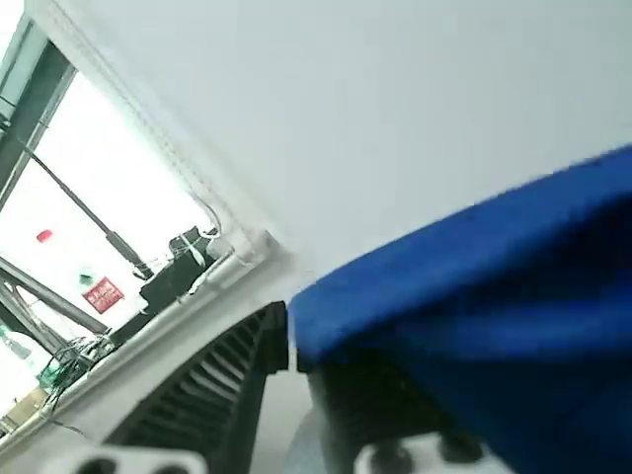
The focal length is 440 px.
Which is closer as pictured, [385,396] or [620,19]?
[385,396]

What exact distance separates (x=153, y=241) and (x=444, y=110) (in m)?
0.574

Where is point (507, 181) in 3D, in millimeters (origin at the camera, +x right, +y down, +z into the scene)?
(212, -63, 495)

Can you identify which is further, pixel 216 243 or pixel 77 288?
pixel 77 288

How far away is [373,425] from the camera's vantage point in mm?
85

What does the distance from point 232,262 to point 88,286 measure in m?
0.445

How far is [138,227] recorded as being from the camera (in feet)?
2.716

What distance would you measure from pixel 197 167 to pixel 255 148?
0.097 m

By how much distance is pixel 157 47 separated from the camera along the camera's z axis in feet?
1.895

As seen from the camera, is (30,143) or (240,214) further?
(30,143)

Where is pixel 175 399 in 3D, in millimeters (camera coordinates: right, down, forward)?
(-28, 33, 91)

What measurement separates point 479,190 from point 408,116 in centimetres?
11.7

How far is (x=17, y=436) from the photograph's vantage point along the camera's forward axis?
111.3 cm

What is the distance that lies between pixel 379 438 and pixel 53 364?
115.0cm

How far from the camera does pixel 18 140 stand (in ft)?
2.826

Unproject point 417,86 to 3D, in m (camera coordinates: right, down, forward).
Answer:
(0.112, -0.167, 0.490)

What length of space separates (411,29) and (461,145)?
135 mm

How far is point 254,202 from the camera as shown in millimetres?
618

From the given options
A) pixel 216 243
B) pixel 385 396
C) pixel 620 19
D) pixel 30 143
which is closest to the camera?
pixel 385 396

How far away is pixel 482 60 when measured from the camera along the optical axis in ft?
1.509

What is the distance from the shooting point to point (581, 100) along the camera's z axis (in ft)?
1.449

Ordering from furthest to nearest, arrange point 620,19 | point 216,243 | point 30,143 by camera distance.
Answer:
point 30,143 → point 216,243 → point 620,19

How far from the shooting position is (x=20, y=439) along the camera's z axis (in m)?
1.129
